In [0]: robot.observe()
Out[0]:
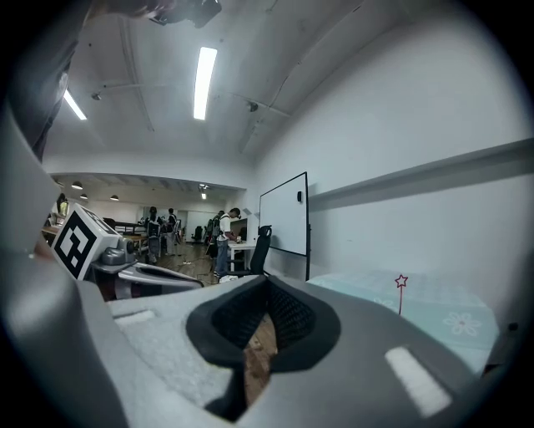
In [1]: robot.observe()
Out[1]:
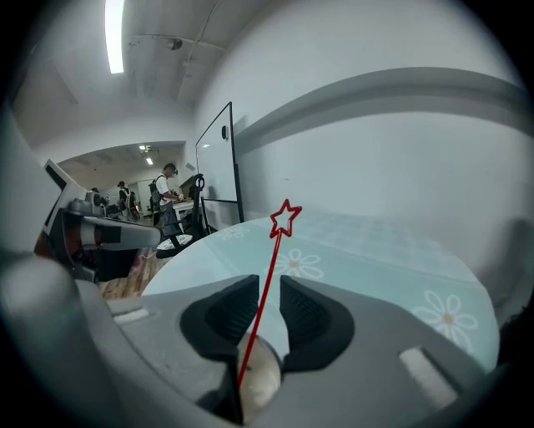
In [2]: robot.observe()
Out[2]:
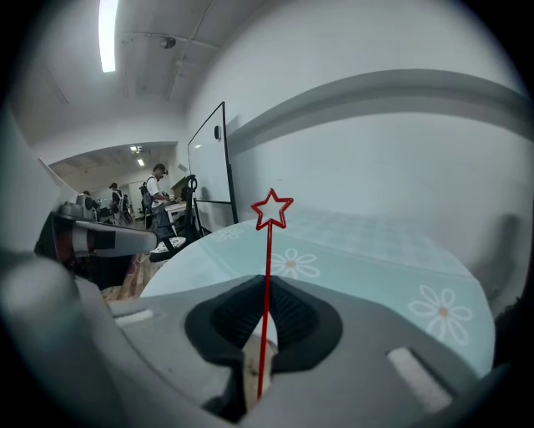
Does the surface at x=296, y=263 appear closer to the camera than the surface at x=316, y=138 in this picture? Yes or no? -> yes
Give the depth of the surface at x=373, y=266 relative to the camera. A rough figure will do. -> 25 centimeters
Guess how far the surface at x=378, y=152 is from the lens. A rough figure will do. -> 51 centimeters
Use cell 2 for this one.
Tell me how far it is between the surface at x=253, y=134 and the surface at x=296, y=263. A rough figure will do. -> 121 centimeters
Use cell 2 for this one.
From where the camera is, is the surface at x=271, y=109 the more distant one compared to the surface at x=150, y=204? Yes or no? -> no
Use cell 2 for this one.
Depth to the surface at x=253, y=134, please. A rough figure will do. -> 111 centimeters
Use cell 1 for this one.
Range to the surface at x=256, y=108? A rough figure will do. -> 86 centimeters
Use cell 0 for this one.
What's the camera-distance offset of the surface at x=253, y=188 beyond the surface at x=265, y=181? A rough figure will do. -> 61 centimeters
